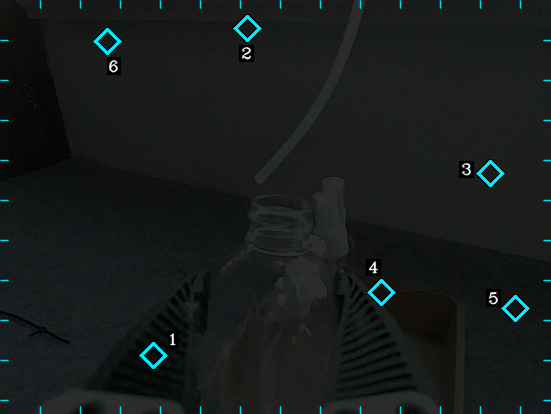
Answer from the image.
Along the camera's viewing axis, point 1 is 9 cm out.
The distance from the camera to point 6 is 59 cm.
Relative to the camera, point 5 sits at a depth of 37 cm.
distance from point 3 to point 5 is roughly 14 cm
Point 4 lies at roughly 34 cm from the camera.
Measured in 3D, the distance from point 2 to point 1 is 47 cm.
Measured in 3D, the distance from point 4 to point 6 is 54 cm.
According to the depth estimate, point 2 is 48 cm from the camera.
